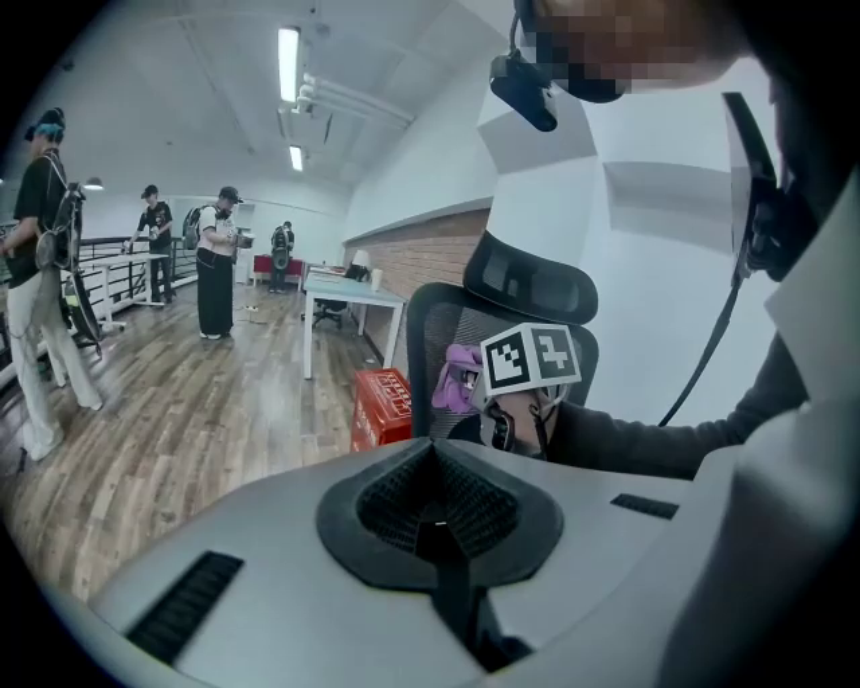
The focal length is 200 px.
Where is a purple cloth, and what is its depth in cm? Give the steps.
Pixel: (452, 395)
Edges: (450, 410), (465, 346)
Size in the image = √((465 - 450)² + (410 - 346)²) = 66 px
Physical size ≈ 11.8 cm
Depth = focal length · physical size / size in the image = 200 · 11.8 / 66 = 35.8 cm
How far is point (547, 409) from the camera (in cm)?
19.3
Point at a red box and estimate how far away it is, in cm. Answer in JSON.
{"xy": [383, 398], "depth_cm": 73.5}
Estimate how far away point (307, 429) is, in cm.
107.2
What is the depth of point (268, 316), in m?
2.557
